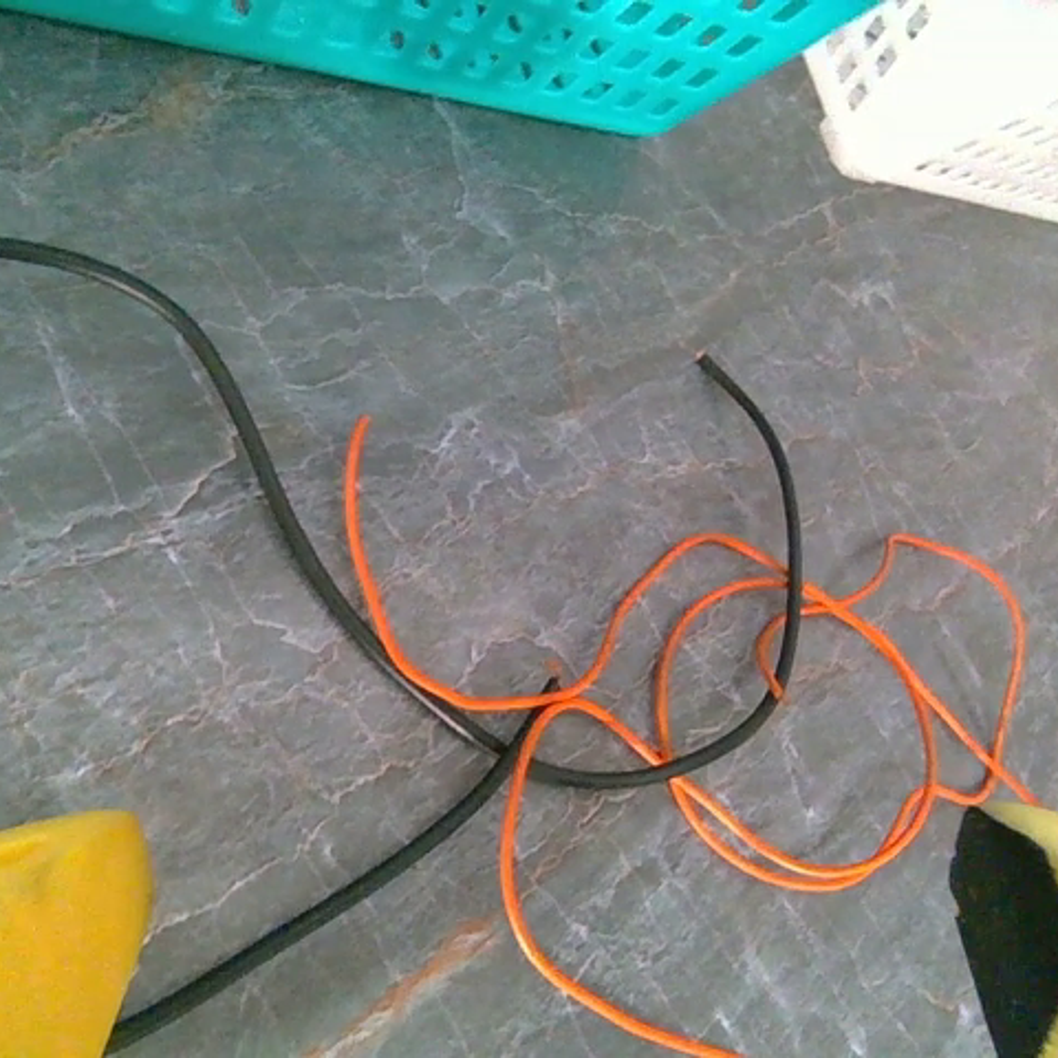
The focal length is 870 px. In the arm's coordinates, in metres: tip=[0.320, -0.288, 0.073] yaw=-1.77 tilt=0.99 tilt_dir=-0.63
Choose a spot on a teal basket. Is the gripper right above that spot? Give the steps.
Teal basket: pixel (629, 67)
Going straight down, the gripper lands at: (355, 870)
Error right in the picture: about 0.039 m
Error up in the picture: about 0.171 m
Picture right, in the arm's axes = (cos(yaw), sin(yaw)) = (cos(-1.77), sin(-1.77)) = (-0.198, -0.980)
Picture up, in the arm's axes = (-sin(yaw), cos(yaw)) = (0.980, -0.198)
Move = error right * picture right + error up * picture up = 0.039 * (-0.198, -0.980) + 0.171 * (0.980, -0.198) = (0.160, -0.072) m
Target = tip + move = (0.320, -0.288) + (0.160, -0.072) = (0.480, -0.360) m
Distance to move = sqrt(0.160^2 + (-0.072)^2) = 0.175 m
Lined up (within 0.02 m)? 0.175 >= 0.02, so no
